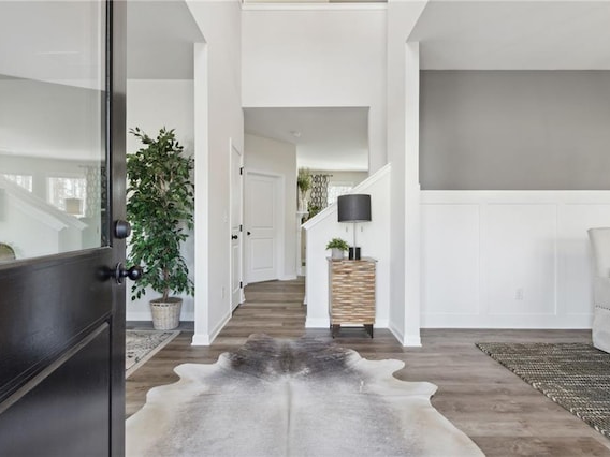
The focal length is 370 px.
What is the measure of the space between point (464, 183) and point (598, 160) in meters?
1.41

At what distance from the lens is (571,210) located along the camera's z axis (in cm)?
373

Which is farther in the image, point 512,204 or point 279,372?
point 512,204

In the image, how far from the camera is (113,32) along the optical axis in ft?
3.30

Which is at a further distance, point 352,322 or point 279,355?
point 352,322

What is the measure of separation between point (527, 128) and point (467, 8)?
1669 mm

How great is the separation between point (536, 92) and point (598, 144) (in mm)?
837

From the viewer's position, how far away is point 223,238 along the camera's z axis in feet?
12.7

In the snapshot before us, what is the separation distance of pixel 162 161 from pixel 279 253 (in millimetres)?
3944

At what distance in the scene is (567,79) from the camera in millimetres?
3840

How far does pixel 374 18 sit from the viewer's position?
4.66 metres

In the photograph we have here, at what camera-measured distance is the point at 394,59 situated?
3.77 meters

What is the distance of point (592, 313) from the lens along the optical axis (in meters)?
3.71

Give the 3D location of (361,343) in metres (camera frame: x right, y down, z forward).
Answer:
(0.50, 1.02, 3.27)

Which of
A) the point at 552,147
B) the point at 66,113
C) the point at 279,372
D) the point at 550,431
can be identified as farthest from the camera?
the point at 552,147

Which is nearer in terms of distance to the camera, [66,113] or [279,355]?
[66,113]

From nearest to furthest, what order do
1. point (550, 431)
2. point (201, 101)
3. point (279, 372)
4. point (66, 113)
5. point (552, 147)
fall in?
point (66, 113) → point (550, 431) → point (279, 372) → point (201, 101) → point (552, 147)

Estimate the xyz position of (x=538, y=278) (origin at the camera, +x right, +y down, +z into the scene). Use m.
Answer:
(2.36, 0.51, 3.75)

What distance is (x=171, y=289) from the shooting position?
11.9 ft

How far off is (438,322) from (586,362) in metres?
1.24

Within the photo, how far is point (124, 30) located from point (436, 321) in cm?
359

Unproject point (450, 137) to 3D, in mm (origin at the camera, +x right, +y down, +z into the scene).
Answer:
(1515, -945, 3859)

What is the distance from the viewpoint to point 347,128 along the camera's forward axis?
18.8 ft
